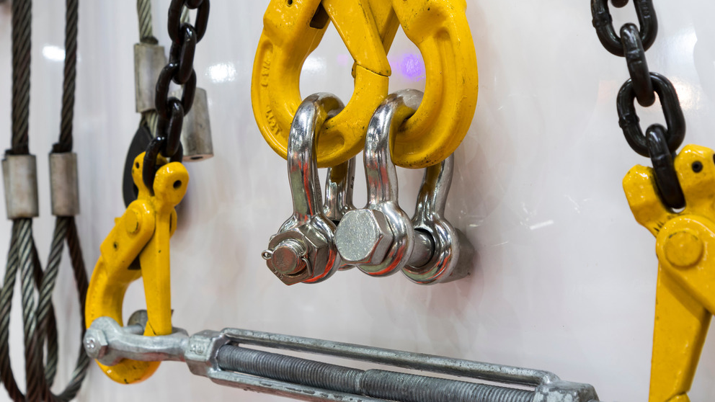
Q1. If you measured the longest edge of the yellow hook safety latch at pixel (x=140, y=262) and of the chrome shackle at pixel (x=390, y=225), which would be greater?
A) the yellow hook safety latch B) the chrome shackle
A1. A

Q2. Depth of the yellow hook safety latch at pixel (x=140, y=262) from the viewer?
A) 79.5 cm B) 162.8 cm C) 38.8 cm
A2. A

